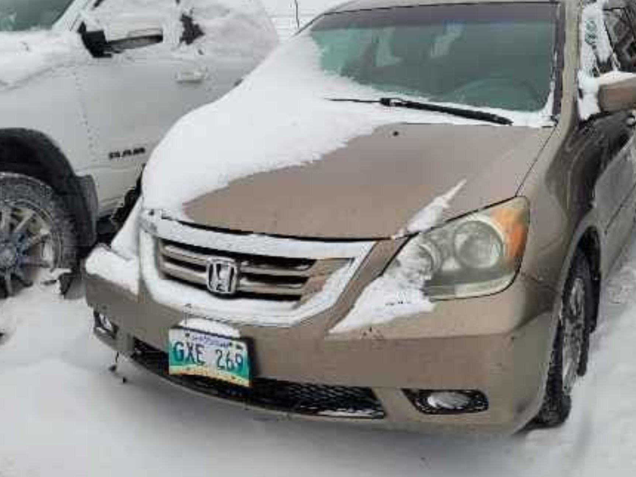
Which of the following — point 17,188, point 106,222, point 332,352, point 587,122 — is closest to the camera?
point 332,352

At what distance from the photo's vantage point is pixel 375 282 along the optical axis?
229 centimetres

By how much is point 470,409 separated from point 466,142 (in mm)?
959

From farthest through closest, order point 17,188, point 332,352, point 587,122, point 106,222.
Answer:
1. point 106,222
2. point 17,188
3. point 587,122
4. point 332,352

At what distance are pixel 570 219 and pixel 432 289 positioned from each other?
25.0 inches

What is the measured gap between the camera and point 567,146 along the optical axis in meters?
2.70

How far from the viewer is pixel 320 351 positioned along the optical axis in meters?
2.28

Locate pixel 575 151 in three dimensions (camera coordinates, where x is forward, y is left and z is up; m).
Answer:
(2.76, -0.97, 0.33)

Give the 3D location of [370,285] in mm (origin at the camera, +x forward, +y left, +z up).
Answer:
(2286, -162, -144)

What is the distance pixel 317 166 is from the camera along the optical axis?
2641mm

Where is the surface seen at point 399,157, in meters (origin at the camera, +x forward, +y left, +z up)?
(2.63, -0.29, 0.29)

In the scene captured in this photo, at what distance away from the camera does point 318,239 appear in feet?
7.71

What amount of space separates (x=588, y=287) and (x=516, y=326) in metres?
0.86

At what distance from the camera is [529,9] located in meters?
3.43

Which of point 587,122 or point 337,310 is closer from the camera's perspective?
point 337,310

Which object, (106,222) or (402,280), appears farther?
(106,222)

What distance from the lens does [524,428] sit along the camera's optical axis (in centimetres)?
279

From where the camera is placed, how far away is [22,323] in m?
3.69

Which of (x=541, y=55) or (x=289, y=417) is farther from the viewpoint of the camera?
(x=541, y=55)

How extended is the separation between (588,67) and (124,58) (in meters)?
2.60

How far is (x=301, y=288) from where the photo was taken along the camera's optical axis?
2352mm

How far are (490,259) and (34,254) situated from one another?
2510 mm

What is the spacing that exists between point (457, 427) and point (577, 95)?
4.77 feet
